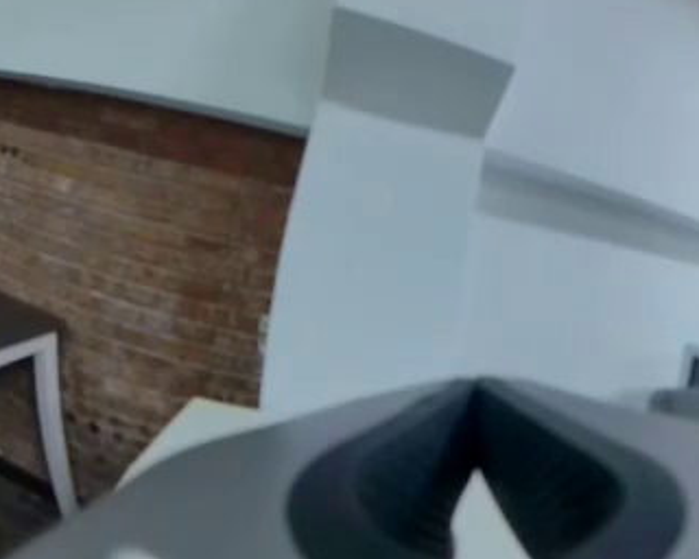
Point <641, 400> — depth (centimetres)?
I'd estimate 96.6 centimetres.

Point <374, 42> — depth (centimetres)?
I'd estimate 56.2 centimetres.

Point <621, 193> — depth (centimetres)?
I'd estimate 74.8 centimetres.

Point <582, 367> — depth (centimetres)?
I'd estimate 94.3 centimetres.

